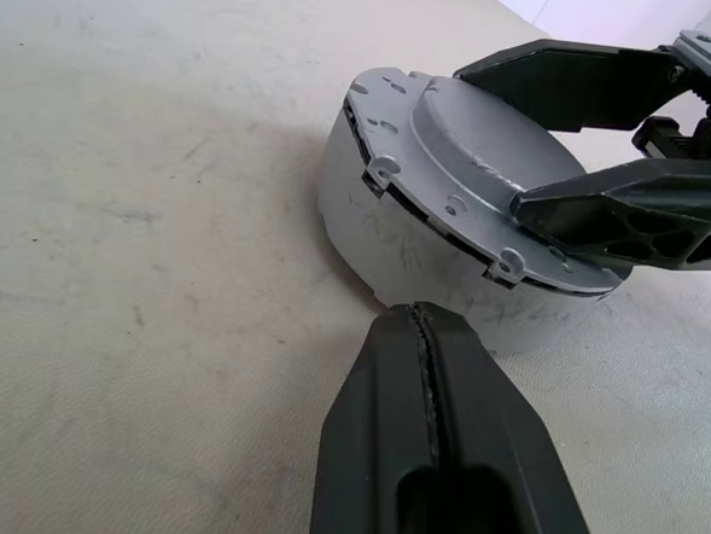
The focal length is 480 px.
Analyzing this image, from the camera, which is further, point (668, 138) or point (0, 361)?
point (668, 138)

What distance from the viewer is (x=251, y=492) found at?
0.082 m

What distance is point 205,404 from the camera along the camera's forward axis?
0.091m

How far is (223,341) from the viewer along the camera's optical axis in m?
0.103

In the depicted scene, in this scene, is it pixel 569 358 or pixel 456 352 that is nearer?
pixel 456 352

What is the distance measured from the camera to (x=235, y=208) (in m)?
0.134

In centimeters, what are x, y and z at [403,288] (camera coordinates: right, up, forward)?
(1.1, -0.5, 10.9)

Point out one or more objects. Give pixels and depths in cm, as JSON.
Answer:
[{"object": "motor housing", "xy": [377, 212], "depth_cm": 10.8}]

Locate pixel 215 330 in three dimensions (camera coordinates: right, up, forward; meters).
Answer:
(-0.030, -0.014, 0.104)

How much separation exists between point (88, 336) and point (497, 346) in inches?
3.50

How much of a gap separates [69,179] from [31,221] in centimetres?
1.7

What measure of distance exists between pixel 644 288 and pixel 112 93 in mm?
208

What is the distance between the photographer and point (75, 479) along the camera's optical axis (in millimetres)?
75

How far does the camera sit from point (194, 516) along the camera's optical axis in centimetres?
7.6

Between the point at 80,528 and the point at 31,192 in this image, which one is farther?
the point at 31,192

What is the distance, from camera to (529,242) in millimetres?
109

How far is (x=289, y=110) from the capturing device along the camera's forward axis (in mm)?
180

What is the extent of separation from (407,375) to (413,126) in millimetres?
75
